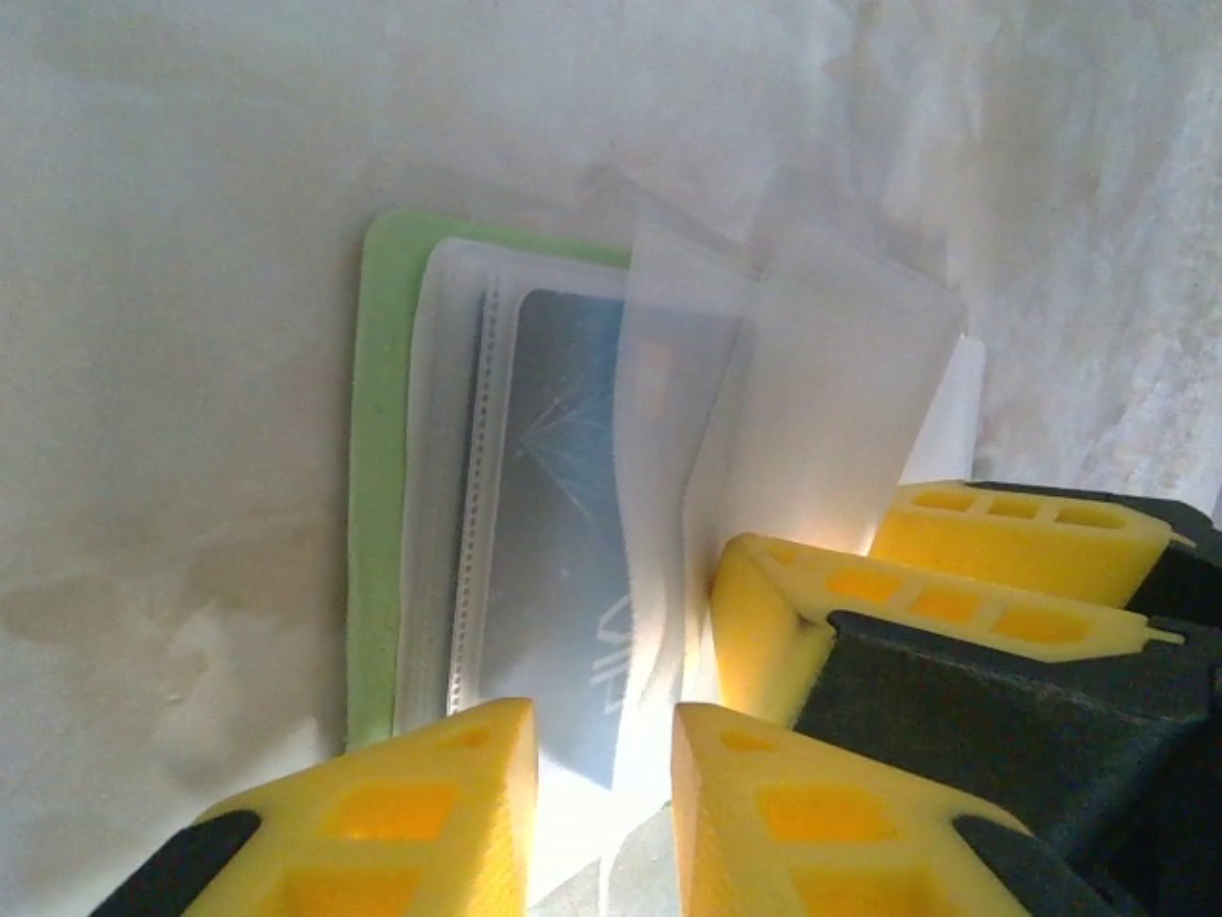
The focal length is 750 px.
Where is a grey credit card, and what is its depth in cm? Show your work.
Location: (558, 616)
Edges: (545, 749), (593, 298)
Apparent size = √((593 - 545)² + (749 - 298)²) = 454 px
Real size ≈ 7.1 cm
Distance from the camera = focal length · real size / apparent size = 750 · 7.1 / 454 = 11.7 cm
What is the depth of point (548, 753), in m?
0.121
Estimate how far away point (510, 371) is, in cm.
10.2
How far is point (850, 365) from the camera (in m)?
0.151
